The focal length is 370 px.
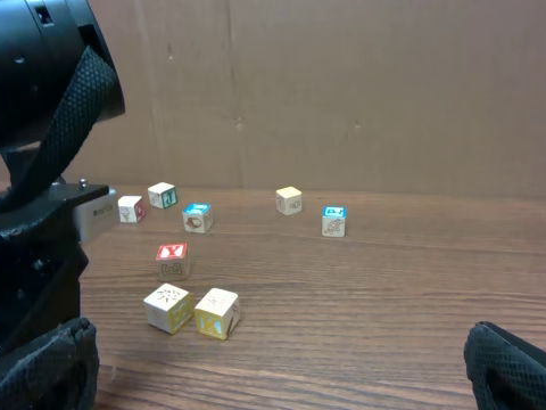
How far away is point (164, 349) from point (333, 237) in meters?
0.253

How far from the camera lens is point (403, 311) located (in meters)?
0.358

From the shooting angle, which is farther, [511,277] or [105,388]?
[511,277]

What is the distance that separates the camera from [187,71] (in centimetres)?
58.5

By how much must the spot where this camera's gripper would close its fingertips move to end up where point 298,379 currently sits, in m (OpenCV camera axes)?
(0.016, 0.106, 0.200)

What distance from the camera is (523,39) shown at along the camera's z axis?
1.585 ft

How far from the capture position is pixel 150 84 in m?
0.606

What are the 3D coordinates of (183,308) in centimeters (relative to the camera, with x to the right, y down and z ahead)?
(-8.3, 9.6, 35.0)

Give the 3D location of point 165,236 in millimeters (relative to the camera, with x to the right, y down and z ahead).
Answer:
(-147, 43, 514)

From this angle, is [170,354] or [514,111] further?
[514,111]

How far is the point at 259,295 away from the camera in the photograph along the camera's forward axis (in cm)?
39.1

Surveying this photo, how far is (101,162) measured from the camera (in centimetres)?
69.6

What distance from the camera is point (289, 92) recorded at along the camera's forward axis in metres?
0.571

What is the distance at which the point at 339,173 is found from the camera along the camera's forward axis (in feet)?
2.022

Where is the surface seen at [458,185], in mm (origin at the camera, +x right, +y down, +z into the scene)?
(306, -33, 590)

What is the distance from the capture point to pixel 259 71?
0.564 metres

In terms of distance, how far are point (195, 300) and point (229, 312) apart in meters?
0.070

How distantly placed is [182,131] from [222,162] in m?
0.084

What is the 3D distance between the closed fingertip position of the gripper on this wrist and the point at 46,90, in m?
0.116

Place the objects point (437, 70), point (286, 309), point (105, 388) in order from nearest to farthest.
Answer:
point (105, 388) → point (286, 309) → point (437, 70)

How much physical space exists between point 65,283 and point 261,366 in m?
0.185

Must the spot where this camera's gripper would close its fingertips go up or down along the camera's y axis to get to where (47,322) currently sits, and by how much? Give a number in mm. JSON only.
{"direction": "down", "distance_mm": 19}

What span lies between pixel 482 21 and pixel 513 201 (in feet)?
0.899

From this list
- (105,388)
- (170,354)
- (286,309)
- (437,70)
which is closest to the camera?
(105,388)

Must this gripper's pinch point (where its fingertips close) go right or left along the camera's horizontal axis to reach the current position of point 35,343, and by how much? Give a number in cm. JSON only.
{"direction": "left", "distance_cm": 5.3}

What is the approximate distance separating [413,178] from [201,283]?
383mm

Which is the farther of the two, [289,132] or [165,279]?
[289,132]
